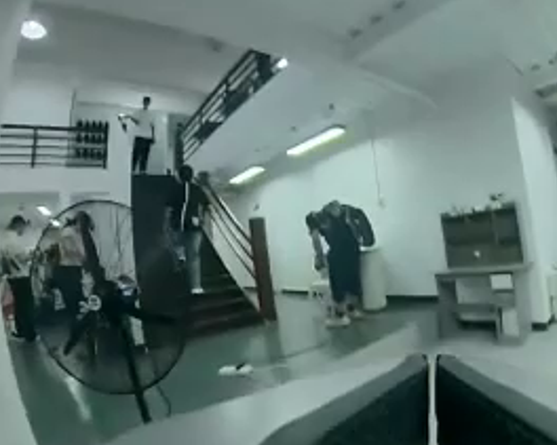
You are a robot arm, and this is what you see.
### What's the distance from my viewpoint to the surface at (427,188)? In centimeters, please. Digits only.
349.3

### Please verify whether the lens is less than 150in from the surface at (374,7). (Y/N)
Y.

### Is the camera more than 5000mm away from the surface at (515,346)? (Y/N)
N.

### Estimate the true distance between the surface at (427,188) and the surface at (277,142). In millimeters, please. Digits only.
2818

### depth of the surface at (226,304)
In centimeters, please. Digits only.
455.4

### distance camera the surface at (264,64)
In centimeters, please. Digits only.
463.5

